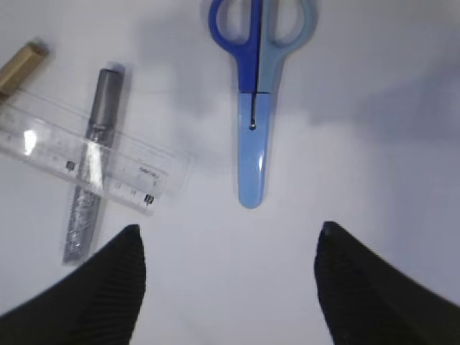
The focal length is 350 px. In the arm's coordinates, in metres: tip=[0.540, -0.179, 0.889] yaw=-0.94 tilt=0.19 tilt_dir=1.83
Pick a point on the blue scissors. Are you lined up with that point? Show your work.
Blue scissors: at (256, 107)
Spot straight below the gripper: (252, 151)
Gap right in the picture ≈ 0.001 m
Gap up in the picture ≈ 0.025 m
Picture right, in the arm's axes = (cos(yaw), sin(yaw)) = (cos(-0.94), sin(-0.94)) = (0.590, -0.808)
Picture up, in the arm's axes = (-sin(yaw), cos(yaw)) = (0.808, 0.590)
Move = gap right × picture right + gap up × picture up = 0.001 × (0.590, -0.808) + 0.025 × (0.808, 0.590) = (0.021, 0.014) m
Goal = tip + move = (0.540, -0.179) + (0.021, 0.014) = (0.561, -0.165) m
Length of the move = √(0.021² + 0.014²) = 0.025 m
Lined up (within 0.02 m)? 0.025 ≥ 0.02, so no
